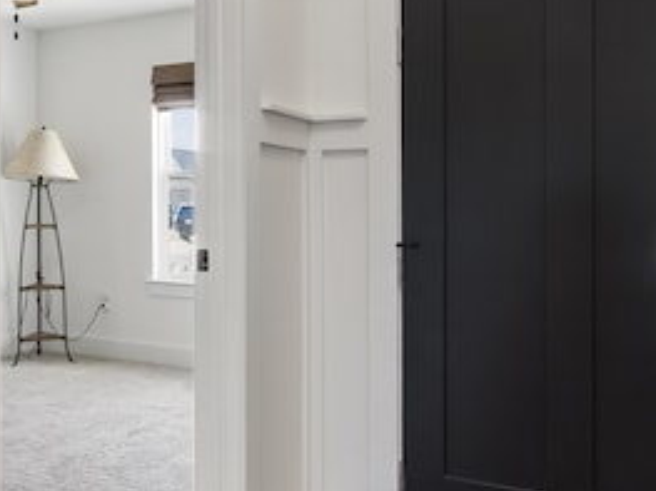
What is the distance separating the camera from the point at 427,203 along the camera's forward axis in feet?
7.48

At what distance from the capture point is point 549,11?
2.12m

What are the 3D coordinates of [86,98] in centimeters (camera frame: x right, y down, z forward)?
(-176, -107, 538)

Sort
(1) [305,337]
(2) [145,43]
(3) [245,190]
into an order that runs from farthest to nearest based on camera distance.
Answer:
1. (2) [145,43]
2. (1) [305,337]
3. (3) [245,190]

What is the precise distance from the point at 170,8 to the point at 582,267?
3.72 meters

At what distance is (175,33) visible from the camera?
5.08 metres

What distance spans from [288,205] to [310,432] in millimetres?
702

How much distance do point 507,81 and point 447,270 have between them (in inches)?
22.0

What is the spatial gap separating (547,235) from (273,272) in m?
0.75

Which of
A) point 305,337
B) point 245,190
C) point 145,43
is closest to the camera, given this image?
point 245,190

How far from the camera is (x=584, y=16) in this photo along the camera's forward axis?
2.09 m

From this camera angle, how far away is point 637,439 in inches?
83.4

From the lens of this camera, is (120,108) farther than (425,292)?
Yes

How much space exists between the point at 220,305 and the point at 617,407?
1.07 m

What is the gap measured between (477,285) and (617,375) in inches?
16.3

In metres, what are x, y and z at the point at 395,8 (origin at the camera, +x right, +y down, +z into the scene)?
(0.19, -0.70, 2.26)

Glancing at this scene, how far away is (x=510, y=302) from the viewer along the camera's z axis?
221 cm

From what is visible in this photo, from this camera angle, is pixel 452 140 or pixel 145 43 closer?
pixel 452 140

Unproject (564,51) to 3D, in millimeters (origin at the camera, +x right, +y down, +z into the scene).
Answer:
(628, -527, 2119)

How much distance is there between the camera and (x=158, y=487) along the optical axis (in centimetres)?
297

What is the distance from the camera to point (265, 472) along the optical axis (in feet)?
7.04

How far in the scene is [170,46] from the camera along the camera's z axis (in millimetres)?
5094

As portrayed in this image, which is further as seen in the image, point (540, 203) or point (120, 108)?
point (120, 108)
